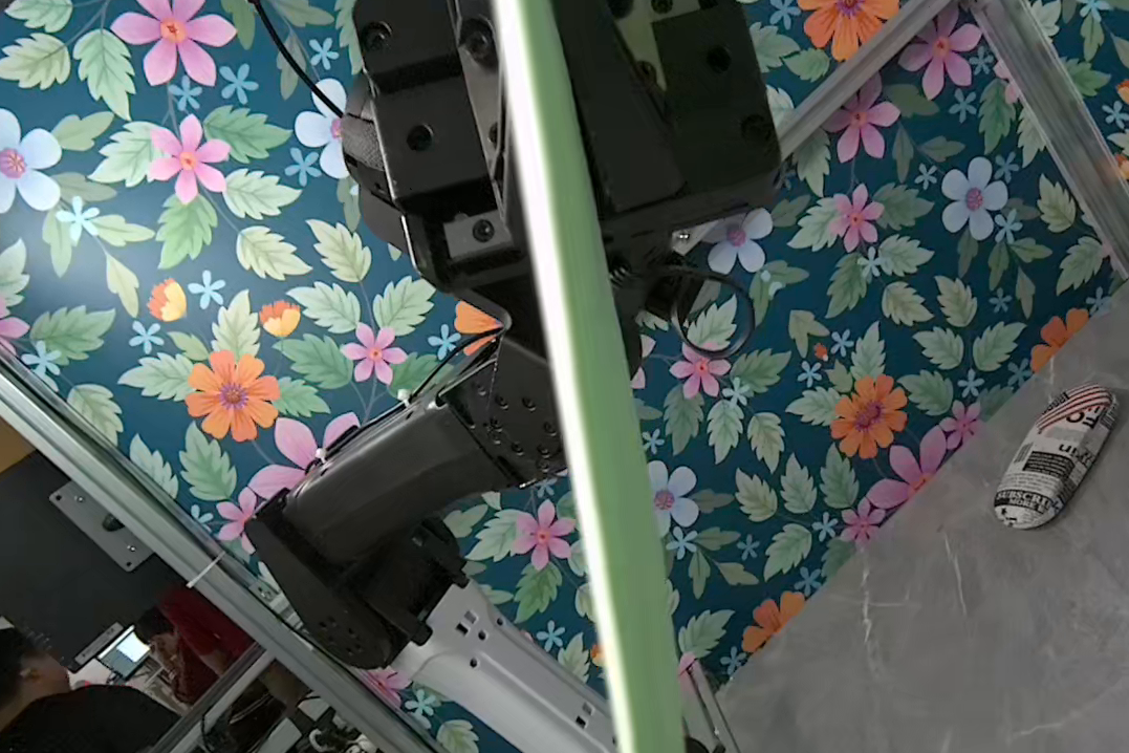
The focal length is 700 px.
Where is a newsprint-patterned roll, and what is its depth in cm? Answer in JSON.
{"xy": [1056, 454], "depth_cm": 64.7}
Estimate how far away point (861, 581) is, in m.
0.774
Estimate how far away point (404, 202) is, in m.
0.181
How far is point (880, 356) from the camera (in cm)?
87.5
